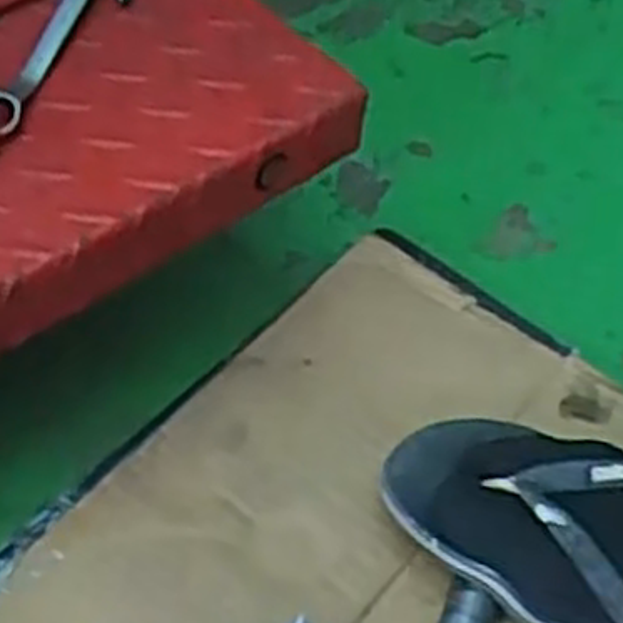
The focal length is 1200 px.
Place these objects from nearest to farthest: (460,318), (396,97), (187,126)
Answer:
(187,126), (460,318), (396,97)

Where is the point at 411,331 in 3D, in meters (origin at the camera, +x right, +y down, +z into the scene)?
(0.055, 0.011, 0.676)

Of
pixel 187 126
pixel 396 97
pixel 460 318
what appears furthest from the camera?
pixel 396 97

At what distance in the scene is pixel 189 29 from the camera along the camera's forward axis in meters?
0.608

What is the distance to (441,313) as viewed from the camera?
68.5 centimetres

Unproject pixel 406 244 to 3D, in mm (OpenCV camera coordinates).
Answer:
(55, -39, 715)

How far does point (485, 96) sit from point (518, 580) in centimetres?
39.7

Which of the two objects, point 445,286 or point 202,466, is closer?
point 202,466

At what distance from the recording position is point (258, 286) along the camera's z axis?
706 mm

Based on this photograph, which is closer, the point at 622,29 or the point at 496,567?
the point at 496,567

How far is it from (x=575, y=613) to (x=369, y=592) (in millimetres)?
94

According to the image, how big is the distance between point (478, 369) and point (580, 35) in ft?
1.108

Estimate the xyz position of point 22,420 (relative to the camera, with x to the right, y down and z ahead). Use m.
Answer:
(-0.154, 0.058, 0.629)

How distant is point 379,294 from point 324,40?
25.1cm

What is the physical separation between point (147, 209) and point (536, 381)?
254mm

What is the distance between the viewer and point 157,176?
1.775ft

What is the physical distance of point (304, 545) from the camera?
0.583 m

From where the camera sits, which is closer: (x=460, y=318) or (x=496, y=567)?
(x=496, y=567)

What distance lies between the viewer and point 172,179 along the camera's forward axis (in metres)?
0.540

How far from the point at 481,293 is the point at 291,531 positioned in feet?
0.647

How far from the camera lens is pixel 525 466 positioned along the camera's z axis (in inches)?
22.64

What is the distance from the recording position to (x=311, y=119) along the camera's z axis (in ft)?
1.897

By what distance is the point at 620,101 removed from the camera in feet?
2.751
